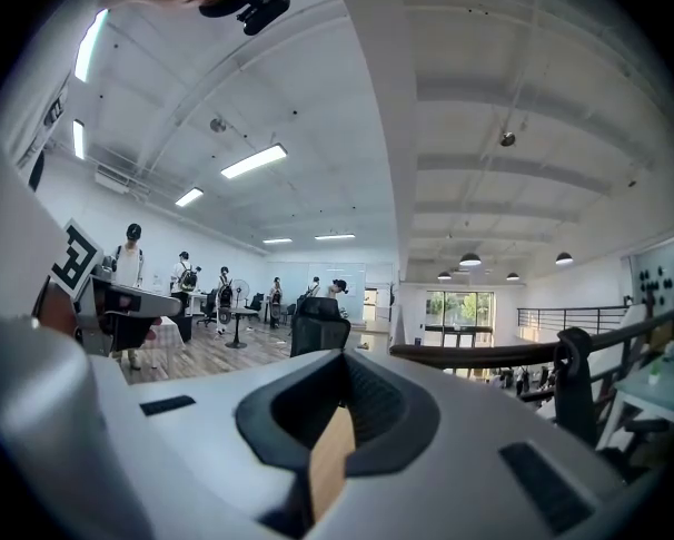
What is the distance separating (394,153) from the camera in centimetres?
94.5

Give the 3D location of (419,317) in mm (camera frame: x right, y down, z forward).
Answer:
(3488, 2040, 6455)

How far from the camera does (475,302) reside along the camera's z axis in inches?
218.75

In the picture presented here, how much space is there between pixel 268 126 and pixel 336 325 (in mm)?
3061

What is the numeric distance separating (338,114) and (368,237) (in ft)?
13.25

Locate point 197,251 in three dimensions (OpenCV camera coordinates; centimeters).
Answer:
(-432.0, -56.6, 432.9)

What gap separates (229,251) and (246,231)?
3.117 feet

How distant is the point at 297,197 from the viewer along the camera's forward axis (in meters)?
4.19

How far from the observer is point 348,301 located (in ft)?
17.50

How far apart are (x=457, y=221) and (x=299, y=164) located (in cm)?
427.2

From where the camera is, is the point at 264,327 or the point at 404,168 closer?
the point at 404,168

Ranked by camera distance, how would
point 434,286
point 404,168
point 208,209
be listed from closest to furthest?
point 404,168 → point 208,209 → point 434,286

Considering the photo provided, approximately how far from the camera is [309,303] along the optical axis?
1406 mm

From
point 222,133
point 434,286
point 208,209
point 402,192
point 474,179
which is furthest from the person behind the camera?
point 434,286

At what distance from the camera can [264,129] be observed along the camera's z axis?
2.13 metres

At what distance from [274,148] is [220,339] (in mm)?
3655

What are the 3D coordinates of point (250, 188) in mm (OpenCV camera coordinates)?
(-2217, -2061, 3769)

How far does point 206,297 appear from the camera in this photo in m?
4.25

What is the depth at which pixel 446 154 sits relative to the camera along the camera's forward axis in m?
2.29

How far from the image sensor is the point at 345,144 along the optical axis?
2.46 m

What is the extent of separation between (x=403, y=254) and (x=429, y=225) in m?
2.10

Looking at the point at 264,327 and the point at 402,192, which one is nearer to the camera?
the point at 402,192

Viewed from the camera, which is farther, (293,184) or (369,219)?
(369,219)
